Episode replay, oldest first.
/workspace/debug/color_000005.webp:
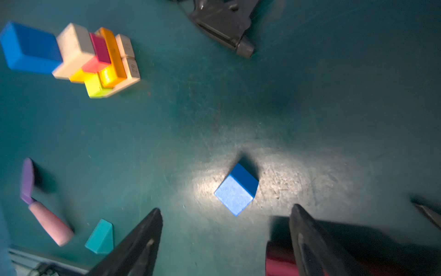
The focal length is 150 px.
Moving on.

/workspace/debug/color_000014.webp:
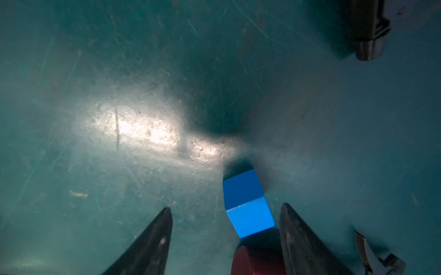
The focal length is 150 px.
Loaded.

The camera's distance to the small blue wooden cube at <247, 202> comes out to 10.7cm.
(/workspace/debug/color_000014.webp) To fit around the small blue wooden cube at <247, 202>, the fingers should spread 2.9cm.
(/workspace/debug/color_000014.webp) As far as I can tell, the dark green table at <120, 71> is 10.1cm from the camera.
